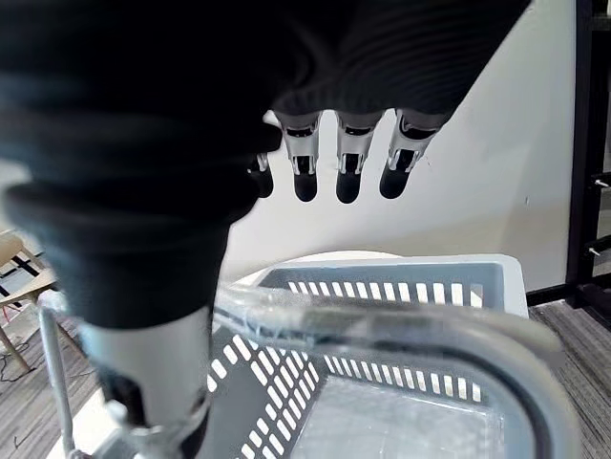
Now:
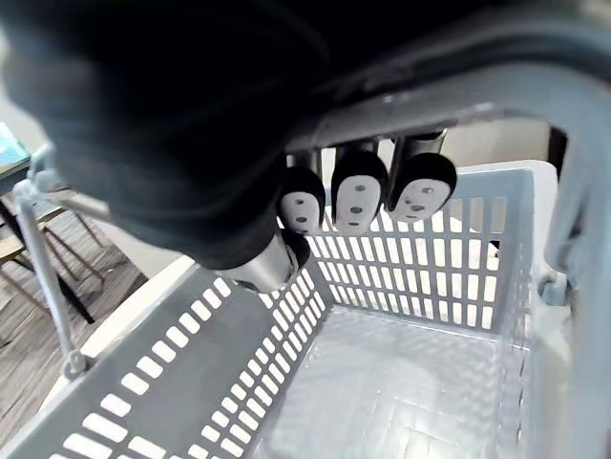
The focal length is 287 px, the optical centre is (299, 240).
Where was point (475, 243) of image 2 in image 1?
hidden
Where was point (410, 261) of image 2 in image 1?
hidden
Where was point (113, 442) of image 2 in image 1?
out of view
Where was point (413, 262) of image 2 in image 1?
hidden
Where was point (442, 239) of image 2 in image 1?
hidden
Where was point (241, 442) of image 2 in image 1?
out of view
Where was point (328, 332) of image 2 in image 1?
[328, 397]
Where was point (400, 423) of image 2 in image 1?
out of view
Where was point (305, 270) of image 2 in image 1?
hidden
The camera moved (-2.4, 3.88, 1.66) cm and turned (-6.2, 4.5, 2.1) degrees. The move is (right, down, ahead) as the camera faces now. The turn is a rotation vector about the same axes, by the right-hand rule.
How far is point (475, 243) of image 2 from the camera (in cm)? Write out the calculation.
Match in image 1: hidden, so can't triangulate
Depth by eye ~ 24.7 cm
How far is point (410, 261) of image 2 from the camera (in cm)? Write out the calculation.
Match in image 1: hidden, so can't triangulate
Depth by eye ~ 28.9 cm
